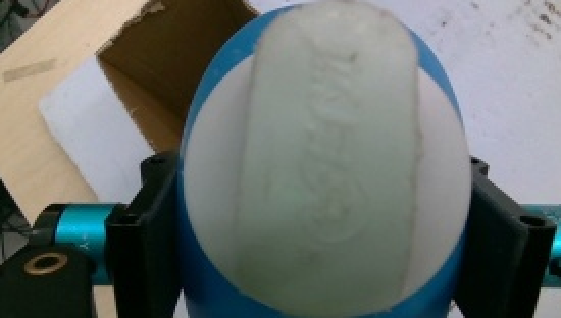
- quick check: the box at pixel [170, 58] or the point at [49, 78] closer to cam?
Options: the point at [49, 78] | the box at pixel [170, 58]
- the box at pixel [170, 58]
- quick check: the point at [121, 47] or the point at [513, 145] closer to cam?
Options: the point at [513, 145] | the point at [121, 47]
- the point at [121, 47]
- quick check: the point at [555, 41] or the point at [119, 70] closer to cam?
Options: the point at [555, 41] | the point at [119, 70]
- the point at [119, 70]
- quick check: the point at [490, 115] or the point at [215, 35] closer to cam?
Options: the point at [490, 115] | the point at [215, 35]
- the point at [215, 35]
- how far apart the box at pixel [170, 58] and the point at [513, 145]
Options: 234.7 cm | 29.9 cm | 59.4 cm | 118.0 cm
- 29.9 cm
